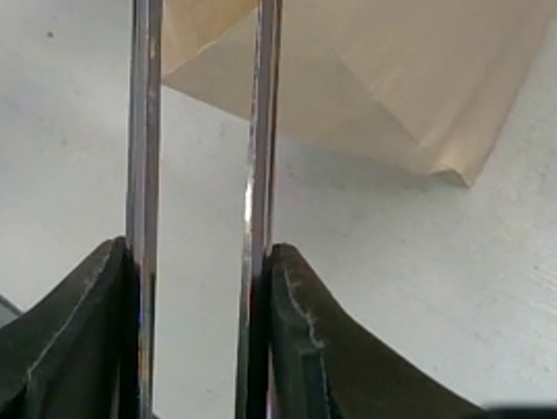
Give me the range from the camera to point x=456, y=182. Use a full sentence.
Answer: Point x=456, y=182 is at a depth of 561 millimetres.
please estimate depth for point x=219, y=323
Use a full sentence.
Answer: Looking through the camera, point x=219, y=323 is about 592 millimetres away.
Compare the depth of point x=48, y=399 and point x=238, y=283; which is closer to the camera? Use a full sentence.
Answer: Of point x=48, y=399 and point x=238, y=283, the lower depth value goes to point x=48, y=399.
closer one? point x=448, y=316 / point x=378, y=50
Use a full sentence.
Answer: The nearer to the camera, of point x=448, y=316 and point x=378, y=50, is point x=378, y=50.
